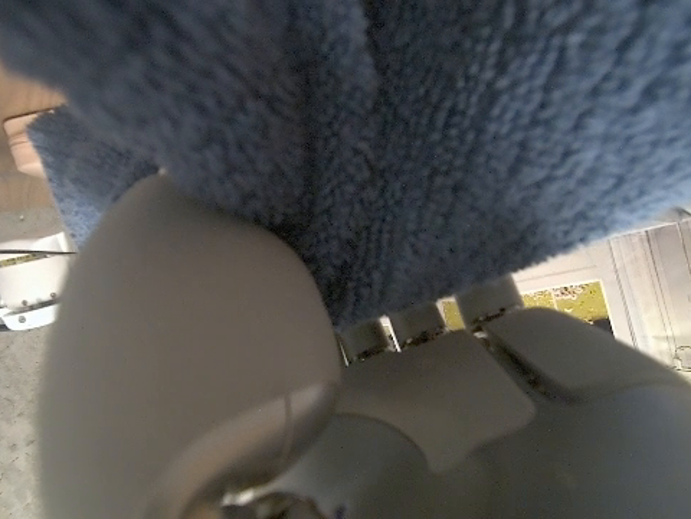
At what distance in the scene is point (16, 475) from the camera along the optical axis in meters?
0.529

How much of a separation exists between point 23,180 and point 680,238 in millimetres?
978

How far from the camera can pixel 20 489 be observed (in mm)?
531

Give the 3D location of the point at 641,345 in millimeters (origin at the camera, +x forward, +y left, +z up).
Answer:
(587, -511, -138)

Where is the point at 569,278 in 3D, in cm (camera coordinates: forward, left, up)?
(62.1, -41.2, -3.4)

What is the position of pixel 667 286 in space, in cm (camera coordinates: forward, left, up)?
(54.8, -51.4, -4.0)

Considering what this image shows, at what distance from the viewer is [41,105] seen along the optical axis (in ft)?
0.949

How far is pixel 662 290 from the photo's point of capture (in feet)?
1.814

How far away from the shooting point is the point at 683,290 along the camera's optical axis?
53.7 centimetres

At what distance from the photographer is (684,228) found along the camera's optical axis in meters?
0.518

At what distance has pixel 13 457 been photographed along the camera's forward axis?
20.81 inches

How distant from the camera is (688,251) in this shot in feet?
1.709

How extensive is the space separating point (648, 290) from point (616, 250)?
0.075 meters

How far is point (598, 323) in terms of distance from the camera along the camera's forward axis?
2.009 ft
